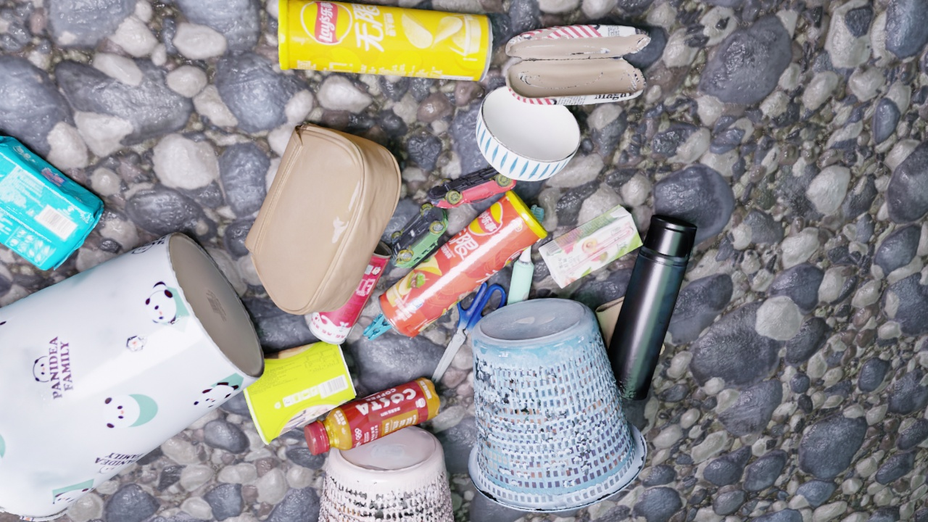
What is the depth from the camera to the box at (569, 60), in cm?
74.0
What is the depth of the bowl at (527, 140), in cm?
75.1
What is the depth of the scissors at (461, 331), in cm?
90.2
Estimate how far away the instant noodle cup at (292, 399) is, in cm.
83.3
